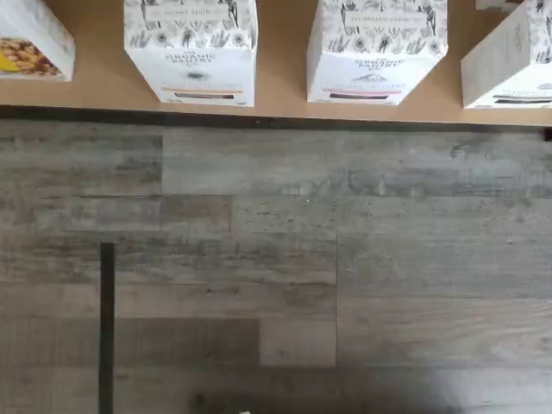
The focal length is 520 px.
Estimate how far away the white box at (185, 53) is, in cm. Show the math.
Physical size ~ 12.2 cm
Endpoints: (128, 53), (256, 53)
Size in the image = 256 - 128 = 128 px
Depth = focal length * physical size / size in the image = 520 * 12.2 / 128 = 49.6 cm
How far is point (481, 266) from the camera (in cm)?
73.9
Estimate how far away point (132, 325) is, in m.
0.716
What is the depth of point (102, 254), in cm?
72.1
